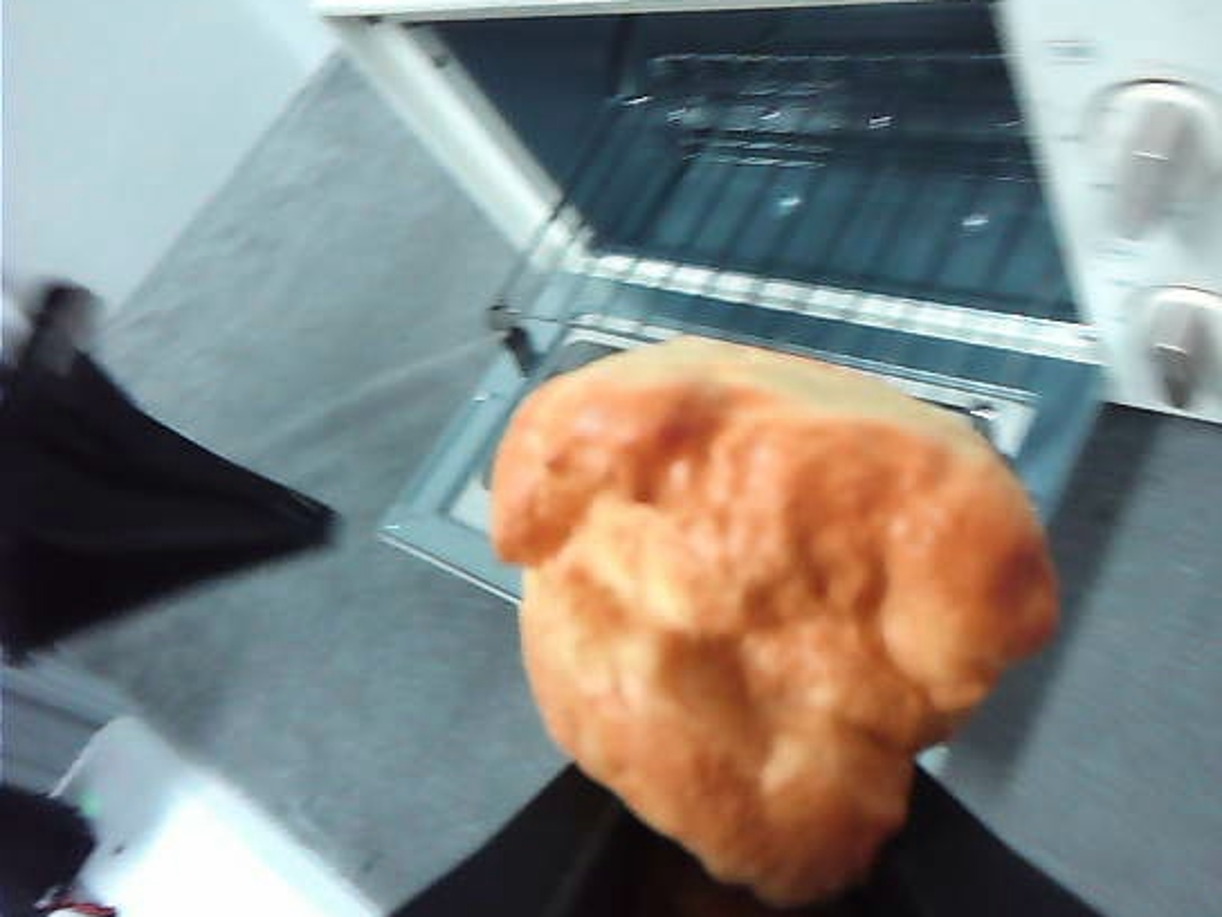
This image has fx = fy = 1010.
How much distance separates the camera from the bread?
8.0 centimetres

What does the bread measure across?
4.6 centimetres

